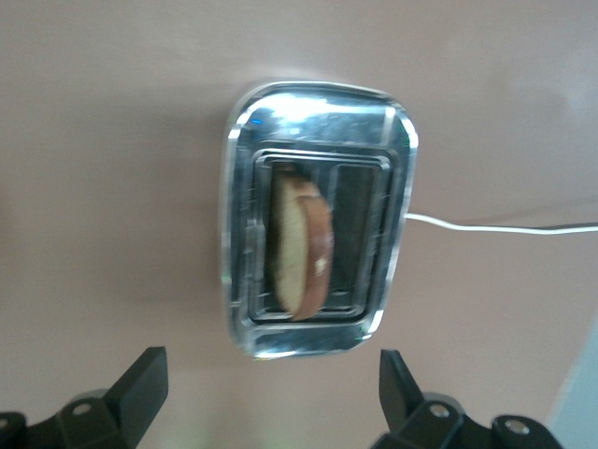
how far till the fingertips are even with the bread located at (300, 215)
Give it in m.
0.102 metres.
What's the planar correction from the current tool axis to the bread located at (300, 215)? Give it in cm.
Right: 1.1 centimetres, up: 5.6 centimetres.
